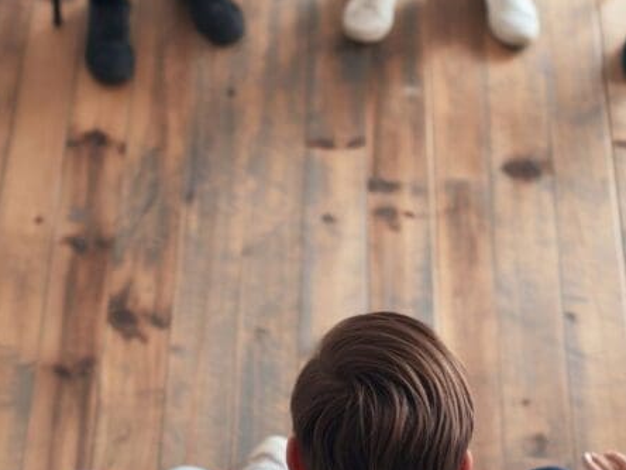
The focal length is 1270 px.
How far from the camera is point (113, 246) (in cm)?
235

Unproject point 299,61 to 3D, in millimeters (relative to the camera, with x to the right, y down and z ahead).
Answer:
(-27, -360, 2650)

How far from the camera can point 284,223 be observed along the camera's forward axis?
2381 mm

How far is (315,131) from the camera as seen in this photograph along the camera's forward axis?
2525mm

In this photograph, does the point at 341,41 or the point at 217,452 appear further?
the point at 341,41

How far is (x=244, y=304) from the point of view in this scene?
227 centimetres

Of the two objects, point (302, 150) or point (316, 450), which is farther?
point (302, 150)

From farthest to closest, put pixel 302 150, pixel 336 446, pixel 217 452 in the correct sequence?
pixel 302 150 > pixel 217 452 > pixel 336 446

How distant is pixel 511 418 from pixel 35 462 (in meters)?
0.78

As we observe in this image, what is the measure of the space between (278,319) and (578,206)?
2.04 ft

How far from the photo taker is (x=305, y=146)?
8.21 ft

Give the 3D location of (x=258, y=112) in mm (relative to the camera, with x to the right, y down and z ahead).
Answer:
(-108, -245, 2560)

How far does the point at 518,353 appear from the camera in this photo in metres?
2.20

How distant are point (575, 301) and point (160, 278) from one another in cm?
75

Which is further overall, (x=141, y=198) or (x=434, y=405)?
(x=141, y=198)

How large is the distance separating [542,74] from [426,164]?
355mm

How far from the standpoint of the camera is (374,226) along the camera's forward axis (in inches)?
93.4

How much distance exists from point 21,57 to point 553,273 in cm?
118

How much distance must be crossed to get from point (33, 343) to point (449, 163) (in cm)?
85

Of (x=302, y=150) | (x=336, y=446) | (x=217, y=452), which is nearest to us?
(x=336, y=446)

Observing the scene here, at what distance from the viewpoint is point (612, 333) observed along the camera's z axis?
7.30ft

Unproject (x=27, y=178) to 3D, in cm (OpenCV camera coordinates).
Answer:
(-54, -11, 246)

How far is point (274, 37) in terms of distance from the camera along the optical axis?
270 cm
